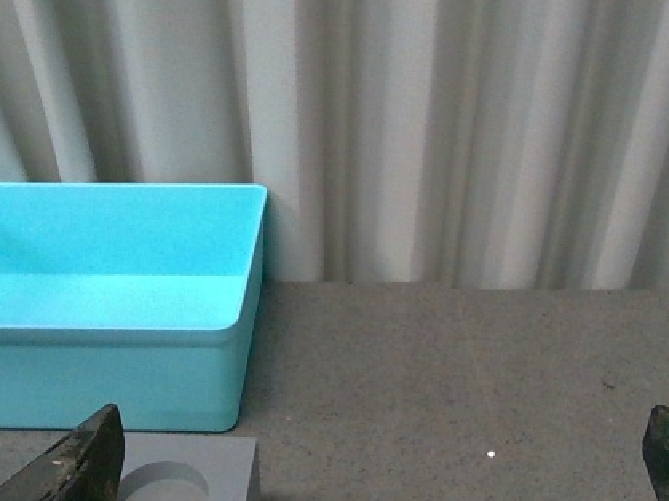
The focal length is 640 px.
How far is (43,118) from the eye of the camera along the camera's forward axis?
1.980ft

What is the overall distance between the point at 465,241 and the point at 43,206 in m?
0.428

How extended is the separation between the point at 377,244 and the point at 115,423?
0.568 metres

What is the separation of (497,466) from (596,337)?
0.200 metres

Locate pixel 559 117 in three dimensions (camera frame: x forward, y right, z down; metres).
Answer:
(0.577, 0.201, -0.119)

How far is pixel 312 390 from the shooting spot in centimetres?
50.3

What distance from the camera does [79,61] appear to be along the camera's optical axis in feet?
1.912

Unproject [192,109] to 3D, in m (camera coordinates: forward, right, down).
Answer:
(0.591, -0.132, -0.130)

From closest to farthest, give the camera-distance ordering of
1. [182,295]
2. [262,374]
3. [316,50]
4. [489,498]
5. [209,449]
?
[209,449], [489,498], [262,374], [316,50], [182,295]

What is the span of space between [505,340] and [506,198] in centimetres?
14.4

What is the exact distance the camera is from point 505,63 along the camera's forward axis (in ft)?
1.909

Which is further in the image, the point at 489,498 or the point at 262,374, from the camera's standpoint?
the point at 262,374

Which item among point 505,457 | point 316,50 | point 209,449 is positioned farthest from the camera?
point 316,50

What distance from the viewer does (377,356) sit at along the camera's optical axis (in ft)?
1.786

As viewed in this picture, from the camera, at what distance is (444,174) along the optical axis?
2.071 ft

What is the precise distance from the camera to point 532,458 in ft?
1.451

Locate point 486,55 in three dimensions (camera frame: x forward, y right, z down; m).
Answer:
(0.583, 0.136, -0.176)

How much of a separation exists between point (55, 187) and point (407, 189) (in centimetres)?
33.9

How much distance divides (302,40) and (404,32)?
8.7cm

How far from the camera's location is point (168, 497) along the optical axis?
1.074 feet

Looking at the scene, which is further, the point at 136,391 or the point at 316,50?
the point at 316,50

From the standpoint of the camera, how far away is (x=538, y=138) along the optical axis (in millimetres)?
585

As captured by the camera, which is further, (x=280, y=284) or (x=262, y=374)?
(x=280, y=284)
